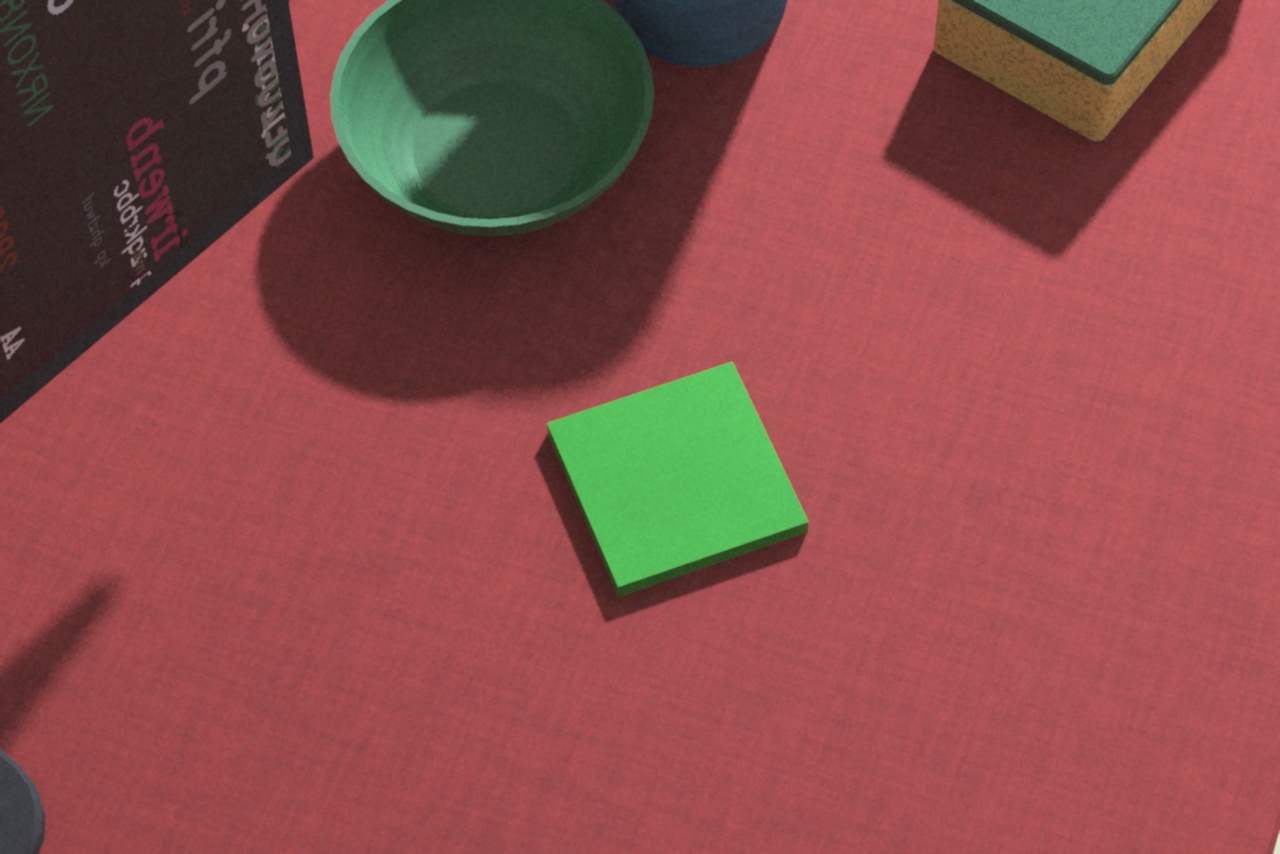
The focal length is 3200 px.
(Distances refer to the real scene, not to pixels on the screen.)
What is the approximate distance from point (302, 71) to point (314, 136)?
2.9 centimetres

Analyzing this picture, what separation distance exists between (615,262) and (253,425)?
136mm

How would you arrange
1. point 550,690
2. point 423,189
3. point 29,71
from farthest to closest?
point 423,189
point 550,690
point 29,71

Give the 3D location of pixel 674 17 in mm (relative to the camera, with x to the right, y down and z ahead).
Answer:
(12, -142, 1110)

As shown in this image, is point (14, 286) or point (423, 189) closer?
point (14, 286)

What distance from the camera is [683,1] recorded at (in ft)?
3.61

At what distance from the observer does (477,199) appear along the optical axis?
110.5 cm

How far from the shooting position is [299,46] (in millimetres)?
1146

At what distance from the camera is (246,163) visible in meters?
0.99

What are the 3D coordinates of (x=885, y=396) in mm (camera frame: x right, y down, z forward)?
(82, -10, 1067)

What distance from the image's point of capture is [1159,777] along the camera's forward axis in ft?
3.26

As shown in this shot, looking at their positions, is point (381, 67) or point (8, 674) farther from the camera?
point (381, 67)

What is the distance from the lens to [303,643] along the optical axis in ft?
3.35

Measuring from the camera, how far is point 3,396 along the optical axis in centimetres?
96.1

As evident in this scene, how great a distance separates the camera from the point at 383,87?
3.658 feet

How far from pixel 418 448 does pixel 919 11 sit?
25.2 cm

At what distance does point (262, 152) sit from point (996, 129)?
0.28m
